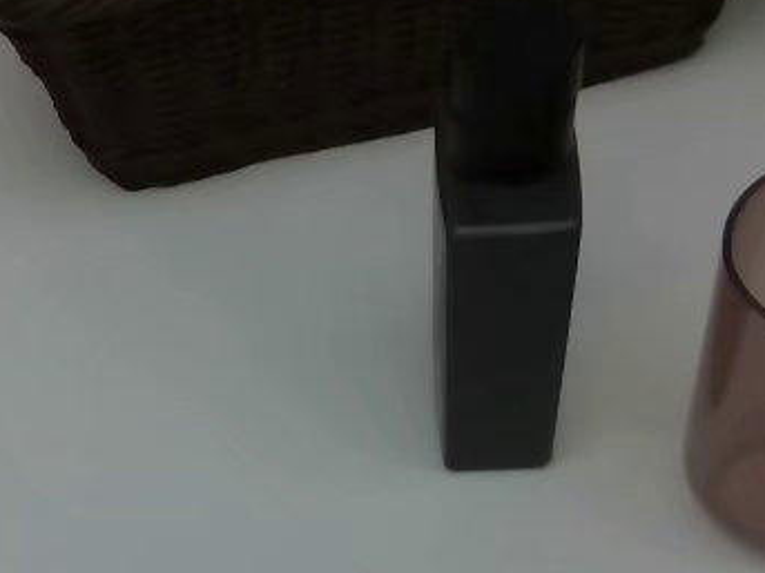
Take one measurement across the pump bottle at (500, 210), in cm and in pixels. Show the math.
Physical span ≈ 3.5 cm
Edge pixels: (440, 210), (580, 210)
Span in pixels = 580 − 440 = 140 px
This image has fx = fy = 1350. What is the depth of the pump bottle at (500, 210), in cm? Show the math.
Distance from the camera = focal length × physical span / span in pixels = 1350 × 3.5 / 140 = 33.8 cm
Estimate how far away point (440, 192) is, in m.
0.357
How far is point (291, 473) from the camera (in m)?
0.433
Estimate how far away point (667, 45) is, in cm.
51.6
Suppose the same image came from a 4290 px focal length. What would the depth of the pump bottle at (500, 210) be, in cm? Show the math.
Distance from the camera = focal length × physical span / span in pixels = 4290 × 3.5 / 140 = 107.2 cm
